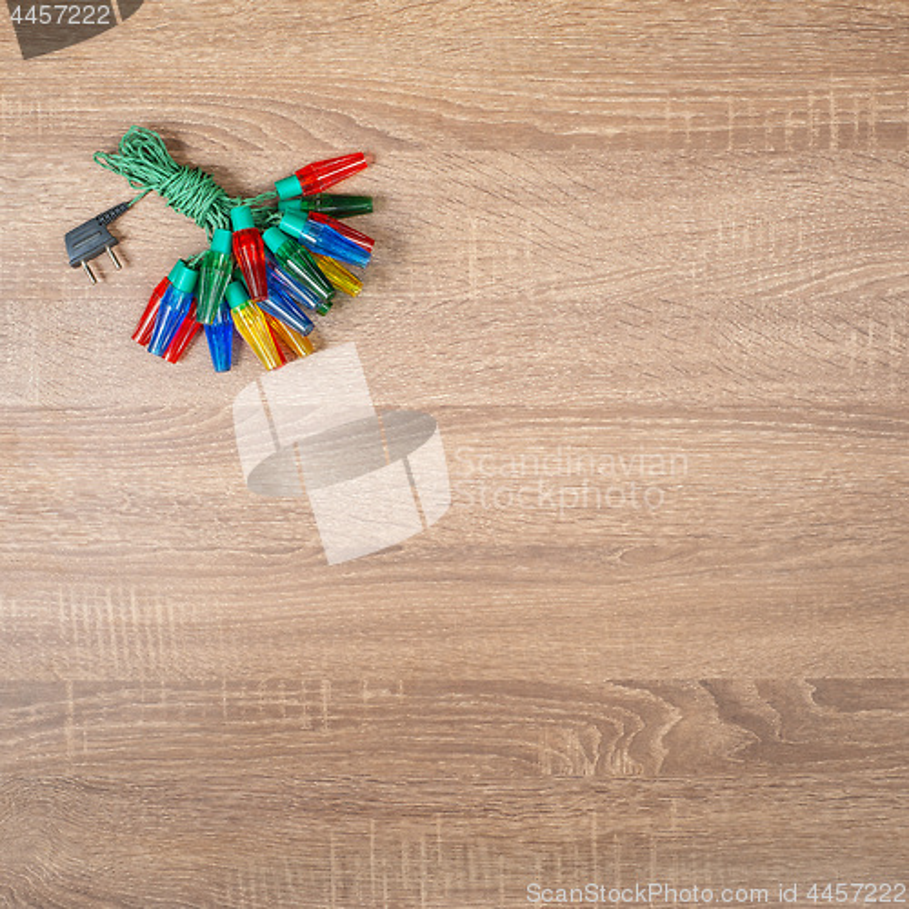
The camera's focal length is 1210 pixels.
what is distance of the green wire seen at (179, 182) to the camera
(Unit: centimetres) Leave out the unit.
75.5

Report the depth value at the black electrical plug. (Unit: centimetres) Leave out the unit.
76.3

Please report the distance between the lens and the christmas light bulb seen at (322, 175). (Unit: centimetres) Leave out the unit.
75.9

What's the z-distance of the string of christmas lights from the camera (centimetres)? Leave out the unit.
74.7

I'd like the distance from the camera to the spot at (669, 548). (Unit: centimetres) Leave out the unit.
78.4

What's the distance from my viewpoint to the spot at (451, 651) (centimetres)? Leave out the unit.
78.8

